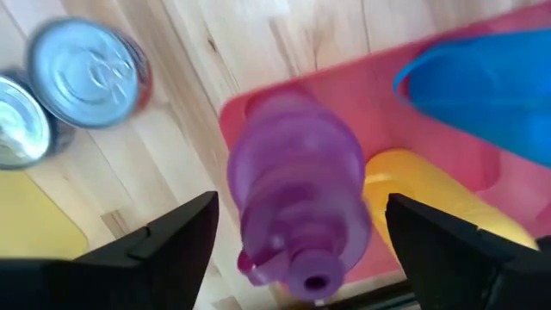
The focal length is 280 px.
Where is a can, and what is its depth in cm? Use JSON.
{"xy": [89, 68], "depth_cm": 22.0}
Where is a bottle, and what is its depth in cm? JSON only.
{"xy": [295, 166], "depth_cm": 11.0}
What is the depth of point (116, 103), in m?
0.229
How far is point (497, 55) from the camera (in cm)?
15.5
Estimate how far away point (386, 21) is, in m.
0.239
